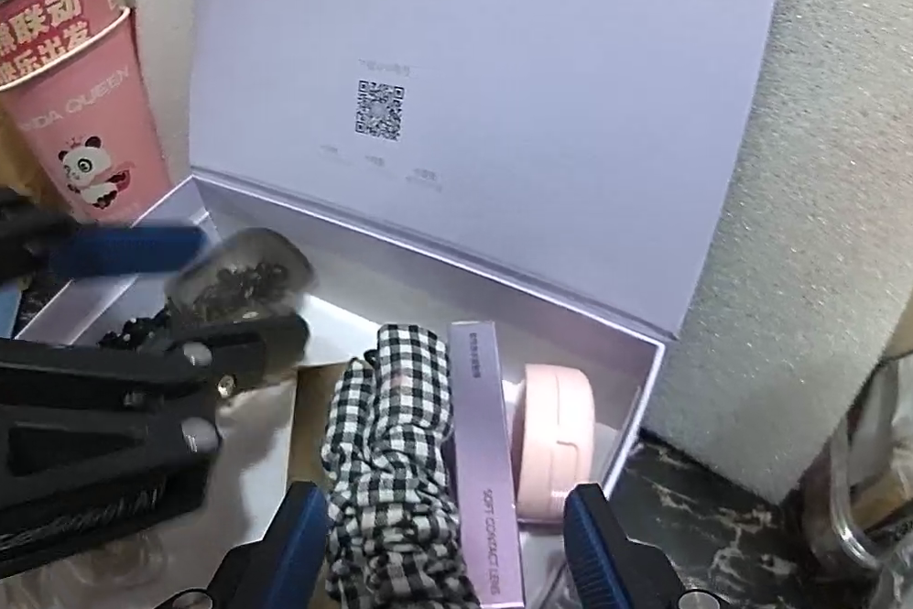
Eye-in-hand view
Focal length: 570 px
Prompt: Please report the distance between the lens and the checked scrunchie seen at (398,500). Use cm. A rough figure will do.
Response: The camera is separated from the checked scrunchie seen at (398,500) by 13 centimetres.

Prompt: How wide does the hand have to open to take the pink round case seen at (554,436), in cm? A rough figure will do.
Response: Side to side, the width of the pink round case seen at (554,436) is about 2 centimetres.

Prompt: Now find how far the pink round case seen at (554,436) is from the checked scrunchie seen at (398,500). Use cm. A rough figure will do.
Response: A straight line from the checked scrunchie seen at (398,500) to the pink round case seen at (554,436) would be 5 centimetres long.

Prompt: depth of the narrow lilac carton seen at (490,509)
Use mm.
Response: Seen from the camera, the narrow lilac carton seen at (490,509) lies at a depth of 139 millimetres.

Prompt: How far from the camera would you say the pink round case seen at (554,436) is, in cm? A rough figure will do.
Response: The pink round case seen at (554,436) has a depth from the camera of 15 centimetres.

